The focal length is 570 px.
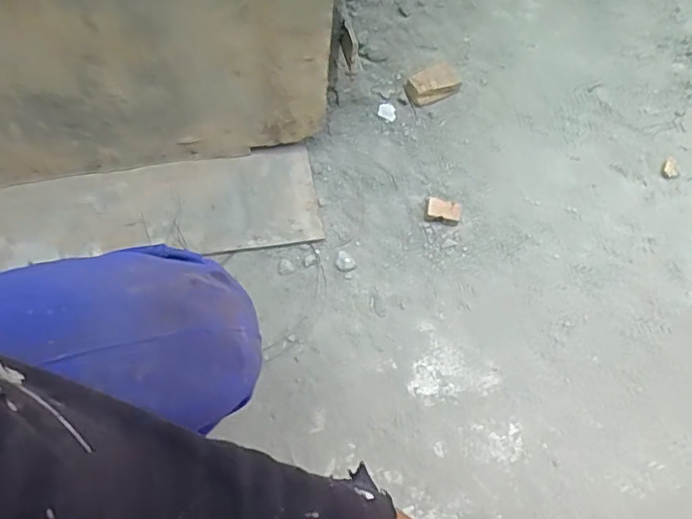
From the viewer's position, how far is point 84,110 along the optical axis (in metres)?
0.765

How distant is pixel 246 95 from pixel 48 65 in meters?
0.244

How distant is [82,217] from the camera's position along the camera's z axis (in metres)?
0.820

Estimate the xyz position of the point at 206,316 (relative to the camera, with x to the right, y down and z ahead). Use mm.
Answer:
(-91, 38, 375)

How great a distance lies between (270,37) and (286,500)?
59.9 cm

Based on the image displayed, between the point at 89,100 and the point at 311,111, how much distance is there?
29.6 centimetres

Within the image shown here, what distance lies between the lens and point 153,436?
0.770 feet

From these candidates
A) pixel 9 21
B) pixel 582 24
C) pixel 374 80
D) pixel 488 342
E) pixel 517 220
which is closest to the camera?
pixel 9 21

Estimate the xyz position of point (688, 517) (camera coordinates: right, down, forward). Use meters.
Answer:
(0.425, 0.320, 0.713)

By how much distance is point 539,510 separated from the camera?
709 millimetres

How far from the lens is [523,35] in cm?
110.4

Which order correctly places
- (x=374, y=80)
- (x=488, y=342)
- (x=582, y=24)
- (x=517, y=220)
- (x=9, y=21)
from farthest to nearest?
(x=582, y=24), (x=374, y=80), (x=517, y=220), (x=488, y=342), (x=9, y=21)

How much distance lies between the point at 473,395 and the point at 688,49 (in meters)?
0.830

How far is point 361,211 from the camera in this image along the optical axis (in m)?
0.885

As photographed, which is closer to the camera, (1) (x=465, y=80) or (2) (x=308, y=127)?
(2) (x=308, y=127)

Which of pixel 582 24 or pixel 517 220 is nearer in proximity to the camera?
pixel 517 220

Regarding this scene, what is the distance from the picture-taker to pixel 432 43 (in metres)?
1.066

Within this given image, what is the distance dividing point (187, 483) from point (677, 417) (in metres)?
0.749

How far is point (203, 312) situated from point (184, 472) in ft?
0.511

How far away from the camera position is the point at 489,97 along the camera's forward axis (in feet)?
3.341

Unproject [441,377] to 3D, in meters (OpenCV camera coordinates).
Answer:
(0.129, 0.159, 0.775)

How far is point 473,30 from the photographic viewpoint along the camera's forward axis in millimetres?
1104

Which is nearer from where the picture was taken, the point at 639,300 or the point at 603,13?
the point at 639,300
